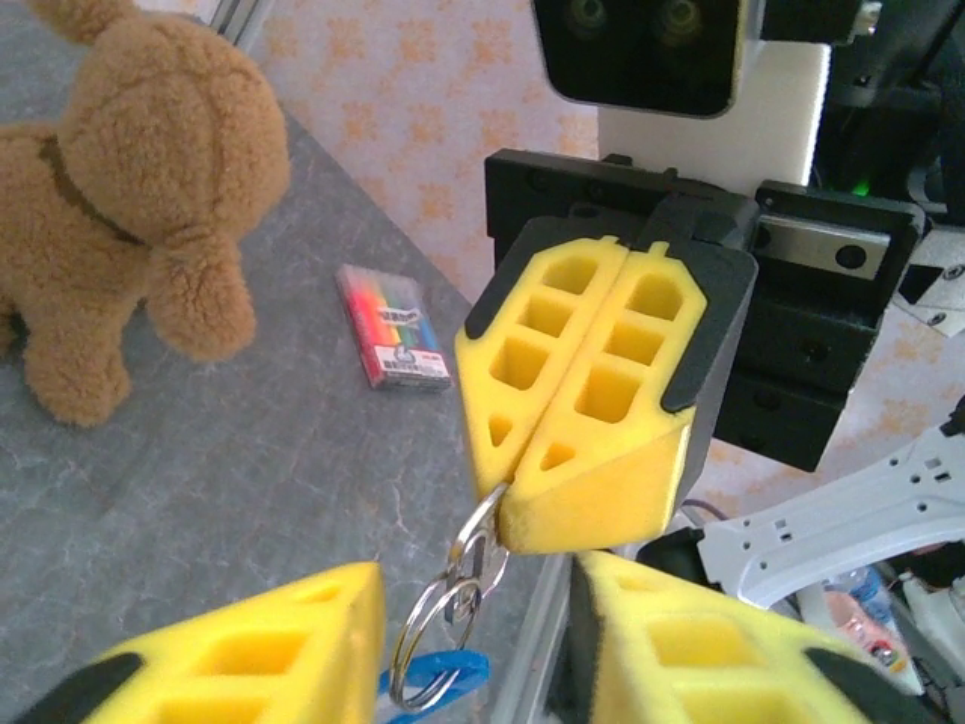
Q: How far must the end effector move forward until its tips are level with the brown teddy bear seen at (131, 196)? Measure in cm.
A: 22.3
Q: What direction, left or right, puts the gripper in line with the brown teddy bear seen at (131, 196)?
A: left
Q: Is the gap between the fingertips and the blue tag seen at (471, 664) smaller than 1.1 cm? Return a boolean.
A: false
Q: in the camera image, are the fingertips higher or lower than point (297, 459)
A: lower
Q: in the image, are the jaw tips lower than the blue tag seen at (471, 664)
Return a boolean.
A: false
